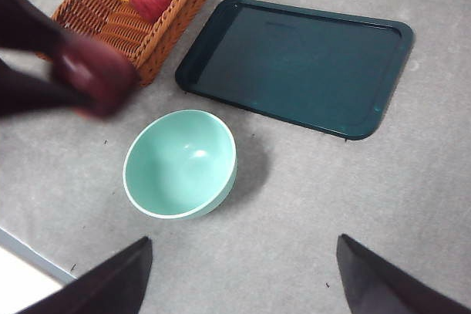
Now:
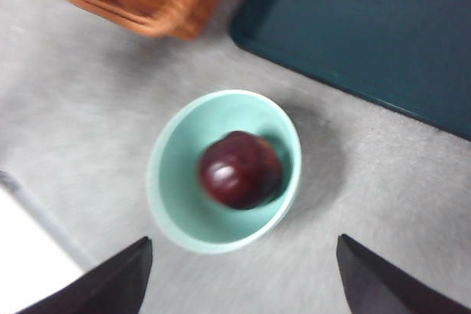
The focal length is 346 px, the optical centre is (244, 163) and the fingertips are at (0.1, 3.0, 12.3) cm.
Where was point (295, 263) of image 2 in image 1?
[237, 233]
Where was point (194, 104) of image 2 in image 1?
[156, 120]
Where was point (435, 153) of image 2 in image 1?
[323, 147]
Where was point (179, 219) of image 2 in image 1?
[143, 204]
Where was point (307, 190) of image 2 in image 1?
[242, 182]
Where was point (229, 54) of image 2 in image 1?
[175, 94]
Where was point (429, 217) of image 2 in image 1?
[323, 187]
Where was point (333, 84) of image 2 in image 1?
[254, 110]
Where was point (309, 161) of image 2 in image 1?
[242, 162]
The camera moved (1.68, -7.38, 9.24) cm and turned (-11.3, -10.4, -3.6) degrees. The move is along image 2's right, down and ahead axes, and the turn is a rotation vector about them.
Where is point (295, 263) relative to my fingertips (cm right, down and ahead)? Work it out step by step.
Match in image 1: (237, 233)
Lens distortion: small
Without the rotation = (237, 233) rotated by (11.3, 10.4, 3.6) degrees = (298, 166)
Shift in y = 166 − 263 = -97 px
Pixels from centre = 166 − 163 = 3 px
Depth = (focal length × move down − pixels from centre × move ahead) / shift = (346 × (-7.38) − 3 × 9.24) / (-97) = (-2553.48 − 27.72) / (-97) = -2581.2 / (-97) = 26.6 cm
Right of the camera = (x − centre x) × depth / focal length = (295 − 244) × 26.6 / 346 = 3.9 cm
Down from the camera = (y − centre y) × depth / focal length = (263 − 163) × 26.6 / 346 = 7.7 cm
Offset = (right, down, depth) − fingertips = (3.9, 7.7, 26.6) − (0.1, 3.0, 12.3) = (3.8, 4.7, 14.3) cm
Between the fingers? no
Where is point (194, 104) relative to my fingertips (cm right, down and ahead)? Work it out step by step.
Match in image 1: (156, 120)
Lens distortion: small
Without the rotation = (156, 120) rotated by (11.3, 10.4, 3.6) degrees = (223, 47)
Shift in y = 47 − 104 = -57 px
Pixels from centre = 47 − 163 = -116 px
Depth = (focal length × move down − pixels from centre × move ahead) / shift = (346 × (-7.38) − (-116) × 9.24) / (-57) = (-2553.48 − (-1071.84)) / (-57) = -1481.64 / (-57) = 26.0 cm
Right of the camera = (x − centre x) × depth / focal length = (194 − 244) × 26.0 / 346 = -3.8 cm
Down from the camera = (y − centre y) × depth / focal length = (104 − 163) × 26.0 / 346 = -4.4 cm
Offset = (right, down, depth) − fingertips = (-3.8, -4.4, 26.0) − (0.1, 3.0, 12.3) = (-3.9, -7.4, 13.7) cm
Between the fingers? no
